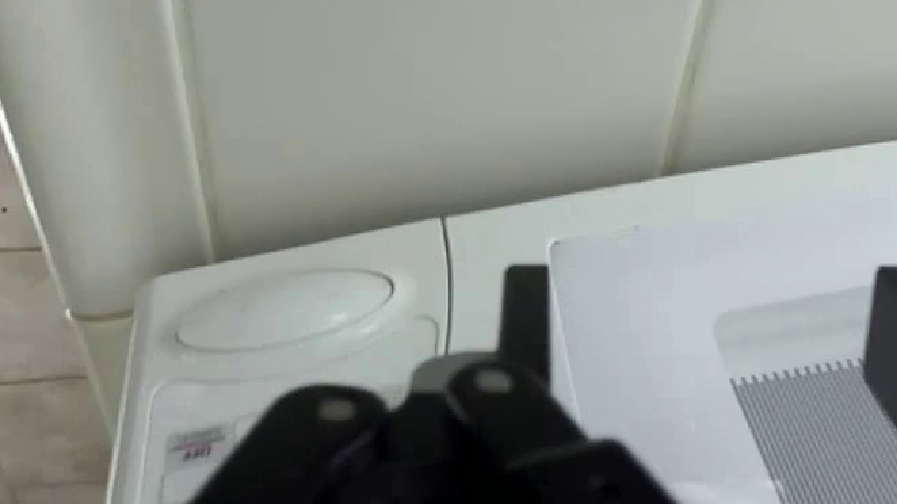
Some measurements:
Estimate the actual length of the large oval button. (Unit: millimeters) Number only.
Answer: 65
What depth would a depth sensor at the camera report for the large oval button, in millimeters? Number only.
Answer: 289
